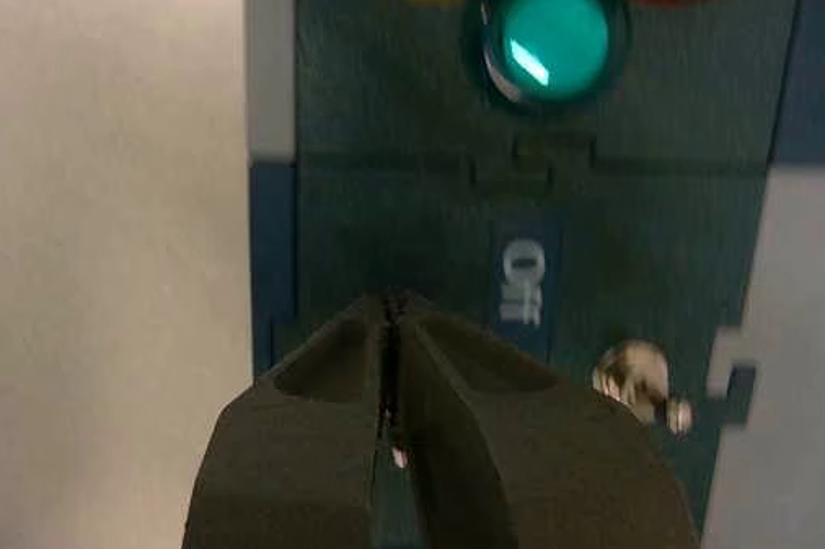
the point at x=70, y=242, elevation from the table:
0.0 cm.
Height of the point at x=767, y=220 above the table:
8.4 cm.
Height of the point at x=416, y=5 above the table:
8.4 cm.
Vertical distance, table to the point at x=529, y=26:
9.2 cm.
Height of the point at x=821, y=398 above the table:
8.3 cm.
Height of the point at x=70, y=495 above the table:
0.0 cm.
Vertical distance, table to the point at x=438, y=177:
8.4 cm.
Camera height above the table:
22.8 cm.
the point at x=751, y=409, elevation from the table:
8.3 cm.
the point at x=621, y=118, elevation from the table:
8.4 cm.
